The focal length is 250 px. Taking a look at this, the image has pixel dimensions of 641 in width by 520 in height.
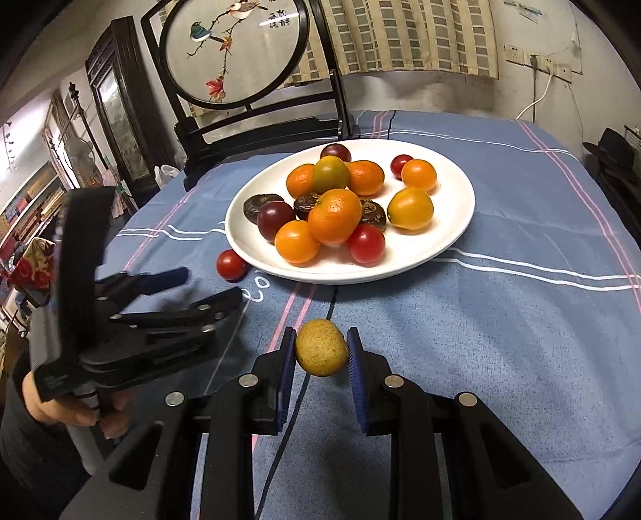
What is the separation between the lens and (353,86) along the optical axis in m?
0.820

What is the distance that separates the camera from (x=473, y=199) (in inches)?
7.10

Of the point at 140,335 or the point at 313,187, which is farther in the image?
the point at 313,187

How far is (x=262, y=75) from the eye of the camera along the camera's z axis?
0.314 m

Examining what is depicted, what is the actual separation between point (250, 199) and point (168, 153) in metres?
1.526

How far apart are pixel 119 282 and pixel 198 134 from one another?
0.420 meters

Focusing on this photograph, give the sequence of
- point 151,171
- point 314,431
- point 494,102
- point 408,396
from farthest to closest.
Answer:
point 151,171, point 494,102, point 314,431, point 408,396

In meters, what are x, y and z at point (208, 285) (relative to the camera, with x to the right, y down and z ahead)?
(-0.114, 0.013, 0.230)

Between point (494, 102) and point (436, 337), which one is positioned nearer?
point (436, 337)

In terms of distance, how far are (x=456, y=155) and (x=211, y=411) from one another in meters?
0.406

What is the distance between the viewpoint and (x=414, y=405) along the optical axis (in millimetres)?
65

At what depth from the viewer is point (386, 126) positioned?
1.378 ft

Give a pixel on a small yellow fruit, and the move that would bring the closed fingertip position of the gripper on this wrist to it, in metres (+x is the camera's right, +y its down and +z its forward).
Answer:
[321,347], offset (-0.001, -0.004, -0.025)

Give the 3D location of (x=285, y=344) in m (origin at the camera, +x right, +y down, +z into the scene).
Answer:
(-0.016, 0.031, 0.104)

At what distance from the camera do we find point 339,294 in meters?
0.190

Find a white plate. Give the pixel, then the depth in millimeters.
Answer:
(453,236), 158 millimeters

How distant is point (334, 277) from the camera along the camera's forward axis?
157 mm

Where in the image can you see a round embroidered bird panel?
(236,52)

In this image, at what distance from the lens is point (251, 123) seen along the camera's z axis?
108.4cm
